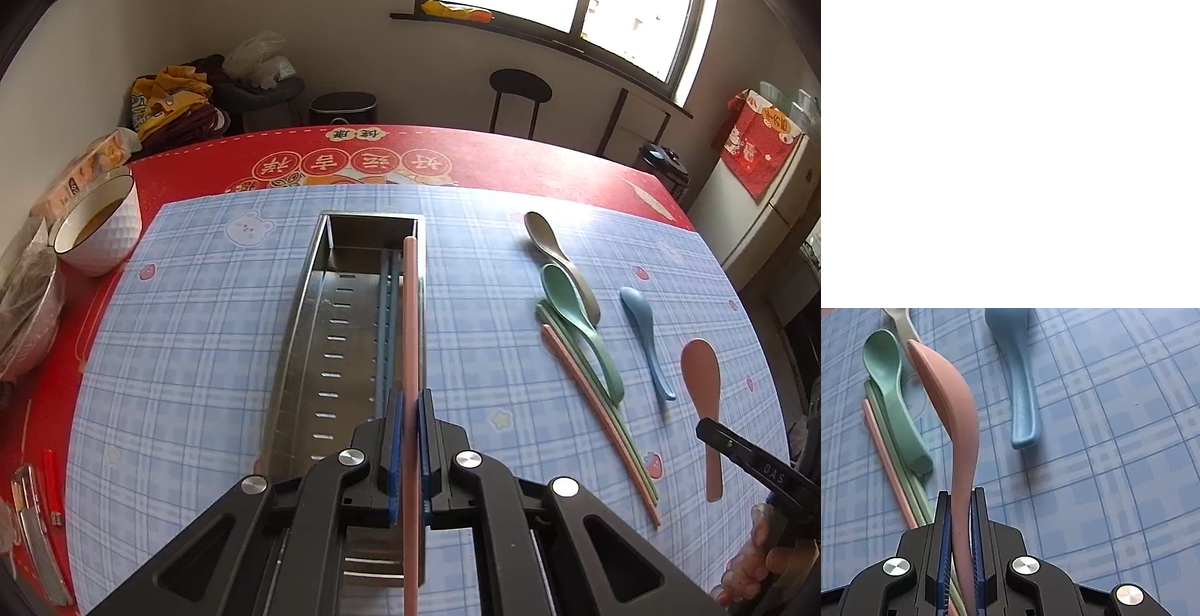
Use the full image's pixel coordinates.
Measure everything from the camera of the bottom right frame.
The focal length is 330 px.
Please tell me the depth of the pink spoon at [952, 411] as seen from the camera.
A. 75 mm
B. 50 mm
C. 112 mm
Answer:
C
Say the depth of pixel [982, 553].
A. 166 mm
B. 86 mm
C. 322 mm
D. 623 mm
Answer:
B
Camera distance of the green spoon at [894, 396]?
A. 43 mm
B. 220 mm
C. 74 mm
D. 127 mm
Answer:
B
What's the z-distance of pixel [1078, 425] from the camera?
A. 179 mm
B. 97 mm
Answer:
A
Estimate depth: pixel [862, 547].
A. 123 mm
B. 207 mm
C. 74 mm
Answer:
B
Is pixel [1181, 429] nearer to the camera than pixel [857, 547], or the other way round?
A. pixel [857, 547]
B. pixel [1181, 429]
Answer:
B
distance from camera to pixel [864, 336]?
A. 474 mm
B. 126 mm
C. 305 mm
D. 196 mm
Answer:
C
Does pixel [1098, 431] lie beyond 400 mm of the camera?
A. Yes
B. No
Answer:
B
